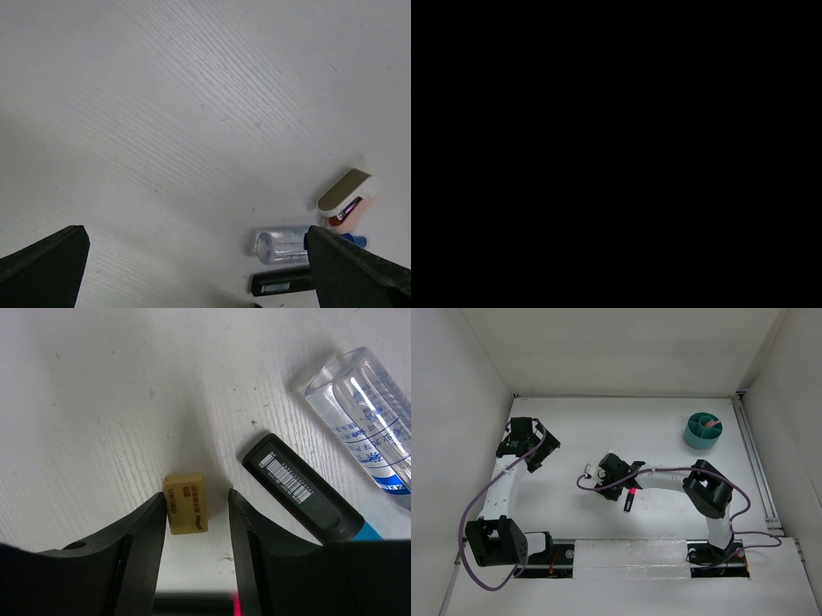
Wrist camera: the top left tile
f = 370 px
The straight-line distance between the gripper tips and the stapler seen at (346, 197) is 24.8 cm.
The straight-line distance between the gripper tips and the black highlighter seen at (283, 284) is 25.7 cm.
